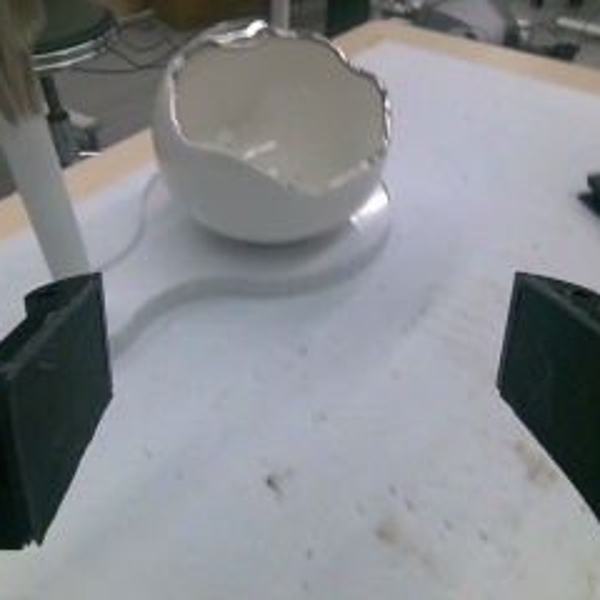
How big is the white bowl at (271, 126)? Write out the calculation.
True span ~ 12.3 cm
Edges: (156, 109), (383, 162)
Span in the image = sqrt((383 - 156)**2 + (162 - 109)**2) = 233 px
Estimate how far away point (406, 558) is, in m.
0.213
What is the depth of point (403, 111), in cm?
48.9
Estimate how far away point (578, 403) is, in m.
0.086
